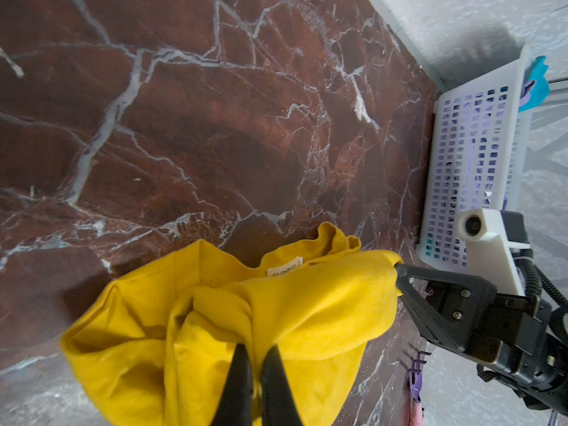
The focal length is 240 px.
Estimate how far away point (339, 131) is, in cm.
24.9
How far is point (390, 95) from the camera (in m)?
0.310
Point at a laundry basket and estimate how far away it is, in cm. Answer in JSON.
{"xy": [481, 127], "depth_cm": 35.2}
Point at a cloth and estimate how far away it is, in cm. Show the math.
Pixel: (149, 346)
Edges: (72, 325), (390, 325)
Apparent size = 390 − 72 = 318 px
Real size ≈ 16.7 cm
Depth = focal length × real size / apparent size = 240 × 16.7 / 318 = 12.6 cm
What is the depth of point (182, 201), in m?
0.150
